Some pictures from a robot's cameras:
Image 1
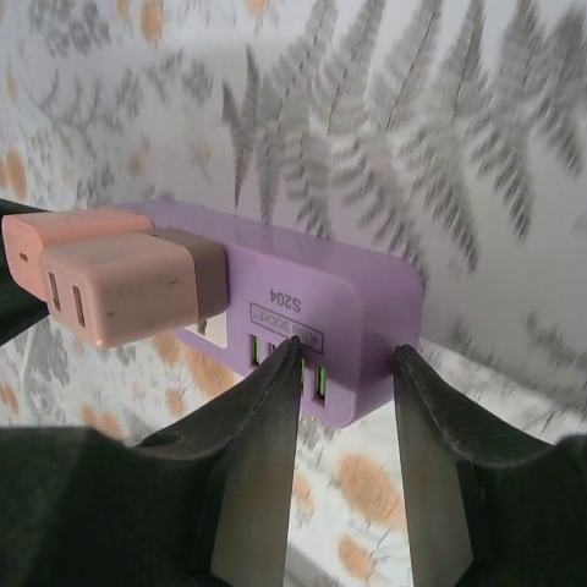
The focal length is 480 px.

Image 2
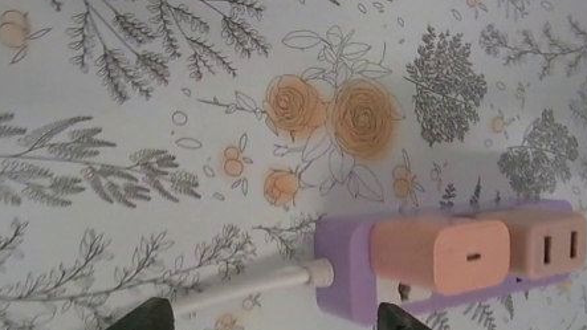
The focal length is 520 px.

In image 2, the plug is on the right.
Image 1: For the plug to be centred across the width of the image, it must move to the right.
